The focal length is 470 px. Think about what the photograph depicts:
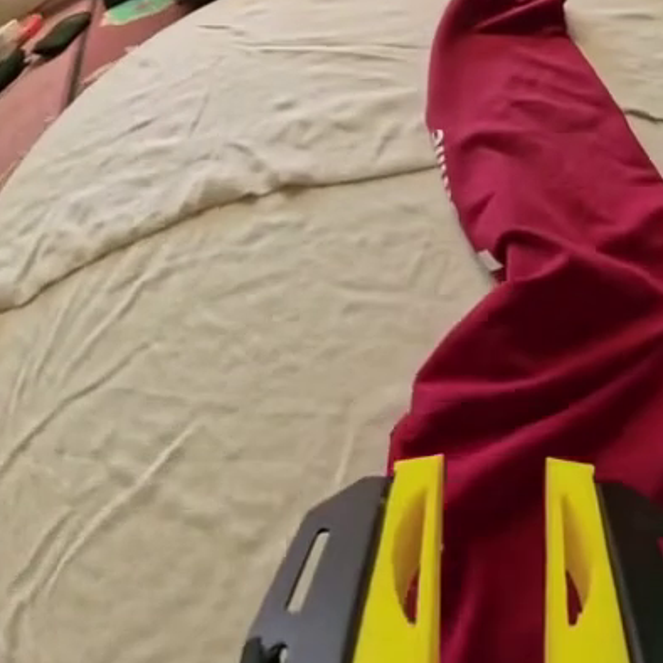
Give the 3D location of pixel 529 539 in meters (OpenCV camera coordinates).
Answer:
(0.097, 0.103, 0.206)

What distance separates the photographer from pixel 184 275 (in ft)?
1.12

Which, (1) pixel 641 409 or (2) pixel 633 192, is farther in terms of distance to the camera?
(2) pixel 633 192

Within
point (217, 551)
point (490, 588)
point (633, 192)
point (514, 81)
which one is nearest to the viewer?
point (490, 588)

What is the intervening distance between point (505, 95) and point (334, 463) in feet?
1.13

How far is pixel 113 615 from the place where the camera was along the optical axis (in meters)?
0.24

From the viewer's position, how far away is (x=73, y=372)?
0.32 metres

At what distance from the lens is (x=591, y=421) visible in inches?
8.90

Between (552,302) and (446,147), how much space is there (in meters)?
0.16

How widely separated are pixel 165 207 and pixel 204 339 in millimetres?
133

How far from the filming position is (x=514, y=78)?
0.41 m

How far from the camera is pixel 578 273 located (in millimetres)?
252

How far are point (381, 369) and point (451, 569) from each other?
0.401 ft

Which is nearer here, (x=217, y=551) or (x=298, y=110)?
(x=217, y=551)

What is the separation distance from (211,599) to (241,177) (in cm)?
29.7

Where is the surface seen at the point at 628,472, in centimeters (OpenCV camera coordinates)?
(15.9, 7.1, 21.2)

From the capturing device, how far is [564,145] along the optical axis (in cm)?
35.0

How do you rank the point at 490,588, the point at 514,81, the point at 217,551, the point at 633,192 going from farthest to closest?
the point at 514,81 > the point at 633,192 > the point at 217,551 > the point at 490,588

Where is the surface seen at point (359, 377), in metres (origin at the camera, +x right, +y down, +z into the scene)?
(0.016, 0.026, 0.278)

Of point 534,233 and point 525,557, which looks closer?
point 525,557

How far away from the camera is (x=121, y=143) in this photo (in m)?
0.45

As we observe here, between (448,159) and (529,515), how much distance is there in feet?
0.85

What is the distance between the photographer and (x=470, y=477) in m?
0.21
